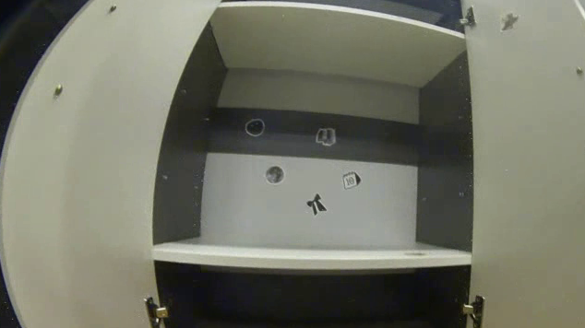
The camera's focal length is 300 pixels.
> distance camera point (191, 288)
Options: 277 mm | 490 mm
490 mm
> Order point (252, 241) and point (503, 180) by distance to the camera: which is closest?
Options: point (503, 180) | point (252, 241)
point (503, 180)
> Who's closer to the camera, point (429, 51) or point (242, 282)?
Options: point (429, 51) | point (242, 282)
point (429, 51)
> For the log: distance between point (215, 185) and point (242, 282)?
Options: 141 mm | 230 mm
230 mm
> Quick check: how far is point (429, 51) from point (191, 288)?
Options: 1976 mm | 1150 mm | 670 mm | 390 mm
670 mm
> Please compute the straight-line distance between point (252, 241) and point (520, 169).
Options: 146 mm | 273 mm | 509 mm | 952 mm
509 mm
